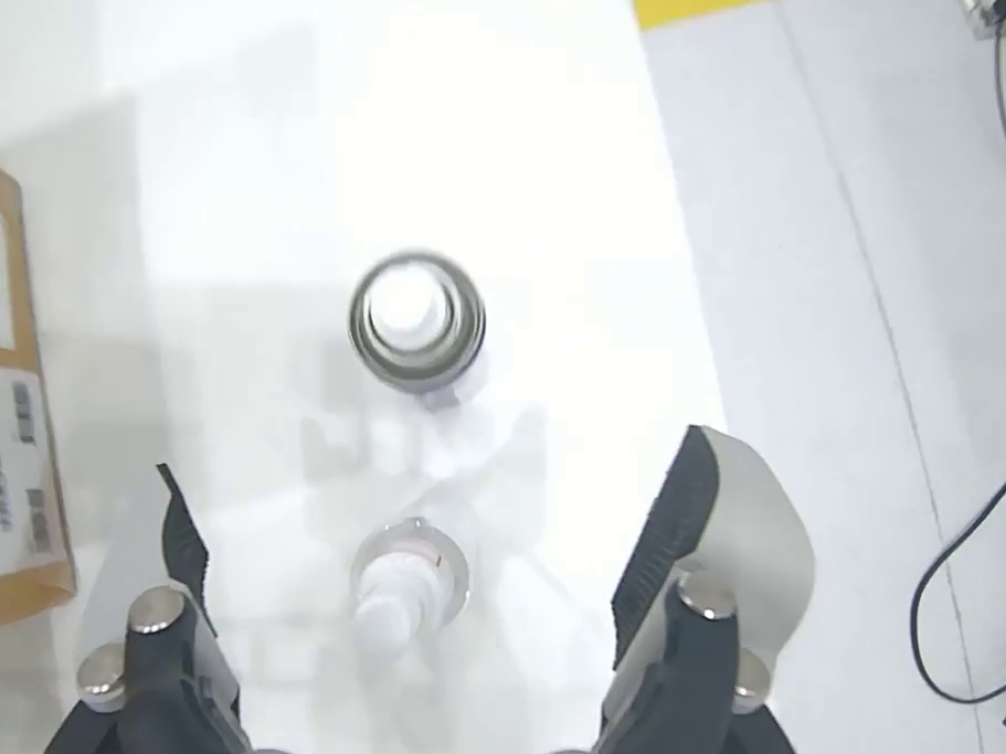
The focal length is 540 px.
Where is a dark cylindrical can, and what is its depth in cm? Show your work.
Pixel: (417, 331)
Edge pixels: (368, 271), (466, 370)
Apparent size = √((466 − 368)² + (370 − 271)²) = 139 px
Physical size ≈ 4.4 cm
Distance = focal length × physical size ÷ apparent size = 540 × 4.4 ÷ 139 = 17.1 cm
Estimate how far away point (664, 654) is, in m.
0.070
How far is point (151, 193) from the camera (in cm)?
27.8
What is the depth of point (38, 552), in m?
0.264
